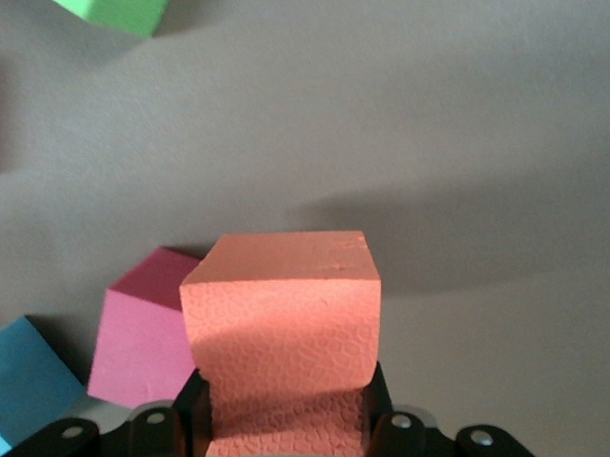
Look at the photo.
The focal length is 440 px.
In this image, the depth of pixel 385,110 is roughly 22.4 centimetres.
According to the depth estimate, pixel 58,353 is 28.4 centimetres from the camera.
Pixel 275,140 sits 23.3 centimetres from the camera.
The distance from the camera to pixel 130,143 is 23.9 centimetres.
